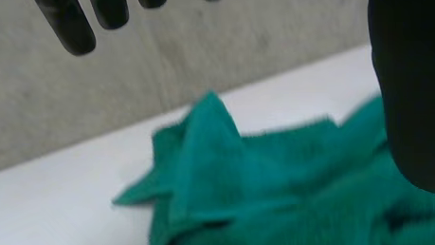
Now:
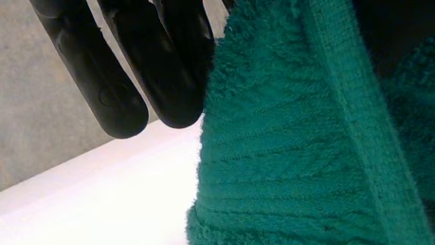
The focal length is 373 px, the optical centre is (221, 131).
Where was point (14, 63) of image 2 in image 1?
out of view
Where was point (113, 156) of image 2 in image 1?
out of view
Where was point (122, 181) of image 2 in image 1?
out of view
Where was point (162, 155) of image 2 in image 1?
[55, 207]
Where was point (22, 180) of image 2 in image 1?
out of view
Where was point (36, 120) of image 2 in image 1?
out of view
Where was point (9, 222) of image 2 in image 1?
out of view
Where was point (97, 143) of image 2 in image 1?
out of view
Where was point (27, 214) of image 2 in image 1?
out of view
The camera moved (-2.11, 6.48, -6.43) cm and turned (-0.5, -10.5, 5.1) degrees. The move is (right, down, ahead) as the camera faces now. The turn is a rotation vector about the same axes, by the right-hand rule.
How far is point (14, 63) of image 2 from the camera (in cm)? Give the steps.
In image 1: out of view, so can't triangulate
Estimated depth ≈ 62.7 cm
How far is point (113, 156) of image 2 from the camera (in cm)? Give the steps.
In image 1: out of view, so can't triangulate
Estimated depth ≈ 60.7 cm
